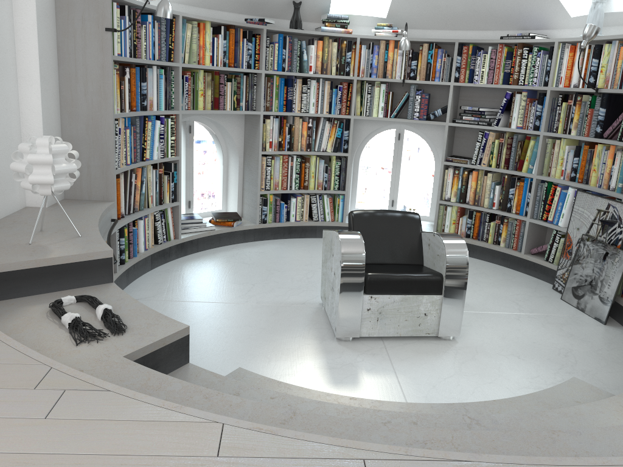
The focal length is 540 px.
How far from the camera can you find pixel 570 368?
323cm

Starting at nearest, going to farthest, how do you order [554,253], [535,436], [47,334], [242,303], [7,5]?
[535,436] → [47,334] → [7,5] → [242,303] → [554,253]

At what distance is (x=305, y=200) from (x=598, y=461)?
172 inches

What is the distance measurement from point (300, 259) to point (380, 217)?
1324 millimetres

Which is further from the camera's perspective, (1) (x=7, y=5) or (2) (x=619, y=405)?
(1) (x=7, y=5)

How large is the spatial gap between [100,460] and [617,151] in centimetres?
414

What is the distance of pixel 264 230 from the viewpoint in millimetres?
5423

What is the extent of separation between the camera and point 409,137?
30.4 m

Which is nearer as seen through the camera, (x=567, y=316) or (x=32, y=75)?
(x=32, y=75)

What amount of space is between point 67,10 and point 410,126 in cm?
354

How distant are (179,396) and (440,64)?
4303 mm

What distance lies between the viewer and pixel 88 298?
2.45 meters

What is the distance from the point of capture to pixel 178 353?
2.27 metres

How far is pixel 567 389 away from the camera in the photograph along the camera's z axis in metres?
2.65

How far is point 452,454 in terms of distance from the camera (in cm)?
131

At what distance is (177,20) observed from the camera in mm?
4298

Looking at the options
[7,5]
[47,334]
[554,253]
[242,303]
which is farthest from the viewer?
[554,253]

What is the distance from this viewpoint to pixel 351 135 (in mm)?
5439

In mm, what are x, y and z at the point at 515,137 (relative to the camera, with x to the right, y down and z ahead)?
(1856, -730, 4903)

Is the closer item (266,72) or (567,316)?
(567,316)

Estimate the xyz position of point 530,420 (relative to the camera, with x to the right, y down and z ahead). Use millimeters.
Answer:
(841, 782, 2074)

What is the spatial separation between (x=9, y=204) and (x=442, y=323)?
2.75 m

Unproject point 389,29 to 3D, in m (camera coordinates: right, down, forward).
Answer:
(0.76, -1.83, 5.24)
